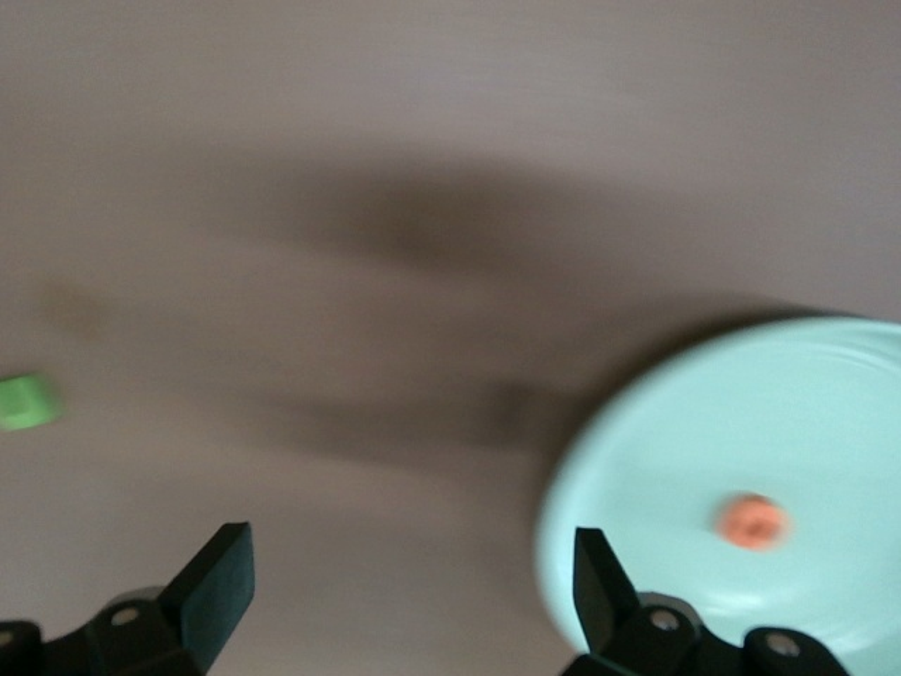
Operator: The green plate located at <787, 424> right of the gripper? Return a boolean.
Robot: true
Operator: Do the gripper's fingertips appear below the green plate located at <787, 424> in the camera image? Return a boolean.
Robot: true
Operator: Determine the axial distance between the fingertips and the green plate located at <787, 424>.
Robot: ~6.1 cm
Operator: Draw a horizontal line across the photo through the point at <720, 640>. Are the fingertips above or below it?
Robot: above
